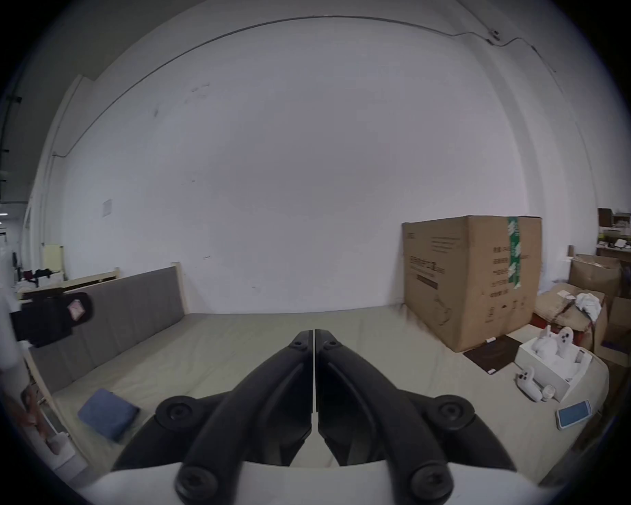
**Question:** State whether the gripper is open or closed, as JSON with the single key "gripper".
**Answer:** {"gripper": "closed"}

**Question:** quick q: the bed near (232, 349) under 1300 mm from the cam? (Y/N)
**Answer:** Y.

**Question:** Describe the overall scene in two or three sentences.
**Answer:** A black gripper reaches over a wide, pale greenish-beige padded surface, with a plain white wall behind it. A large cardboard box stands on the right, near a white box holding white controller-like devices, and a folded blue item lies on the left. More boxes and clutter are visible at the far right edge.

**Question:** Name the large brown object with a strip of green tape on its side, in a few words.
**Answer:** A cardboard box

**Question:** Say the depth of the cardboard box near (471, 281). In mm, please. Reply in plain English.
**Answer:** The cardboard box near (471, 281) appears at a camera distance of 515 mm.

